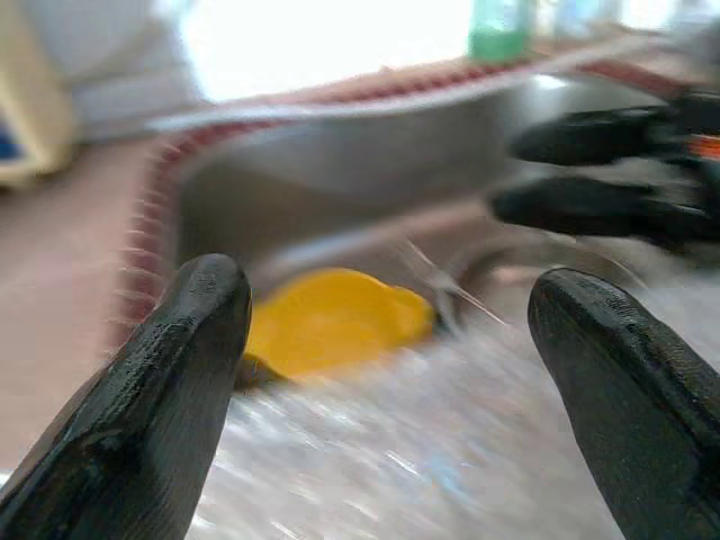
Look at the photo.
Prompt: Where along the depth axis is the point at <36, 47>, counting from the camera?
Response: Its depth is about 313 mm.

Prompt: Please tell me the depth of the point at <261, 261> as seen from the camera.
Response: The depth is 428 mm.

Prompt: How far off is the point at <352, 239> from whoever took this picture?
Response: Approximately 468 mm.

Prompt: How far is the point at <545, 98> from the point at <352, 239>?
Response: About 234 mm, straight-line.

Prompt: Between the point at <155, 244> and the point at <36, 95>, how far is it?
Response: About 137 mm.

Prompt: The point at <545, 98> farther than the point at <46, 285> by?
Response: By about 213 mm.

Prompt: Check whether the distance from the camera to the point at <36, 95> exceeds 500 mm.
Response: nope

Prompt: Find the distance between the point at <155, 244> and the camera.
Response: About 257 mm from the camera.

